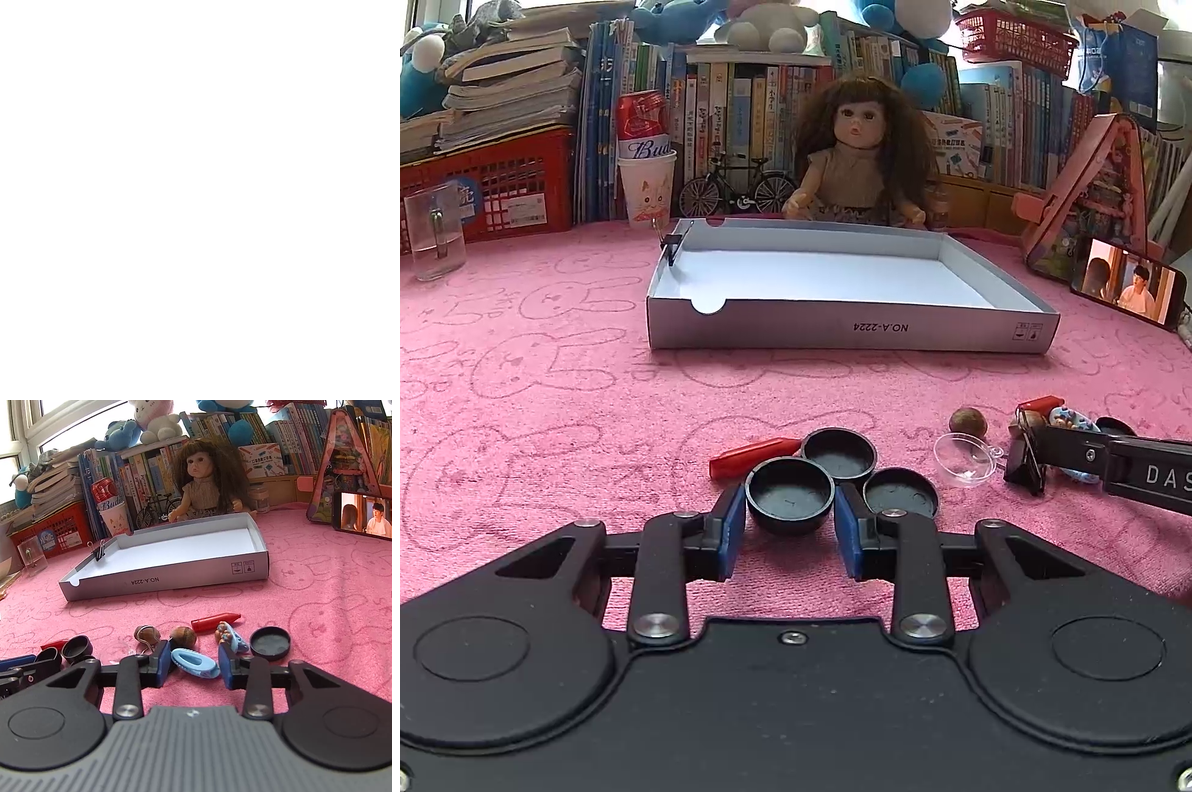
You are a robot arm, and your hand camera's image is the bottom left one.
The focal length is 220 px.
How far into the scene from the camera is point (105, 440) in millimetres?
556

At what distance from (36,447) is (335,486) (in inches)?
45.87

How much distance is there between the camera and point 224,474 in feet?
1.52

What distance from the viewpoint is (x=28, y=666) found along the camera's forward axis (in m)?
0.14

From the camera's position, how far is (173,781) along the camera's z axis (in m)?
0.03

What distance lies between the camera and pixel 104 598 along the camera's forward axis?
0.30 metres

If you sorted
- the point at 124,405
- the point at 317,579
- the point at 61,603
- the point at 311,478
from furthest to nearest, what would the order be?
the point at 124,405, the point at 311,478, the point at 61,603, the point at 317,579

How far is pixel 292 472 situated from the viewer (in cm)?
51.5

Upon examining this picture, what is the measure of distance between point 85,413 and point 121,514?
0.56m

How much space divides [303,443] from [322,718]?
0.69 meters

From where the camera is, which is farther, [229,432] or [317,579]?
[229,432]

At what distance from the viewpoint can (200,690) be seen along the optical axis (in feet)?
0.50

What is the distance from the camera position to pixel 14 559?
0.67 meters

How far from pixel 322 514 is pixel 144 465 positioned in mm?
504

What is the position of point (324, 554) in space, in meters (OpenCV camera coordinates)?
(0.188, -0.060, 0.288)

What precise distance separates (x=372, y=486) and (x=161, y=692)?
47.8 cm

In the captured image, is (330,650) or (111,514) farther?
(111,514)

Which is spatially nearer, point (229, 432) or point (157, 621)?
point (157, 621)

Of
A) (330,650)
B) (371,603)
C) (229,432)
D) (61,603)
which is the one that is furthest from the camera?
(229,432)

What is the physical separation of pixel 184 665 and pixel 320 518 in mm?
415

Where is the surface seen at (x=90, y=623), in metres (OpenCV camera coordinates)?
(-0.129, 0.034, 0.254)

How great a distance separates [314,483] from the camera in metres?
0.39

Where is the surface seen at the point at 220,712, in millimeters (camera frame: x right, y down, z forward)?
(7, 32, 56)
